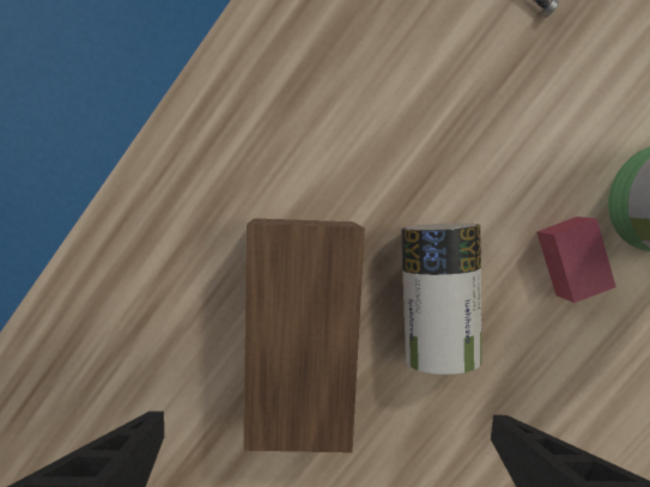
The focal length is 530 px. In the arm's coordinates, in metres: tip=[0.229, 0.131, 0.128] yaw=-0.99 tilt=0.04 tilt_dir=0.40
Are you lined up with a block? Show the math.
Block: pixel (302, 334)
Spot straight below the gripper: (316, 345)
Error right in the picture: about -0.006 m
Error up in the picture: about 0.004 m
Picture right, in the arm's axes = (cos(yaw), sin(yaw)) = (cos(-0.99), sin(-0.99)) = (0.549, -0.836)
Picture up, in the arm's axes = (-sin(yaw), cos(yaw)) = (0.836, 0.549)
Move = error right * picture right + error up * picture up = -0.006 * (0.549, -0.836) + 0.004 * (0.836, 0.549) = (0.000, 0.007) m
New position = tip + move = (0.229, 0.131) + (0.000, 0.007) = (0.229, 0.138) m
Distance to move = sqrt(0.000^2 + 0.007^2) = 0.007 m
Lined up (within 0.02 m)? 0.007 < 0.02, so yes
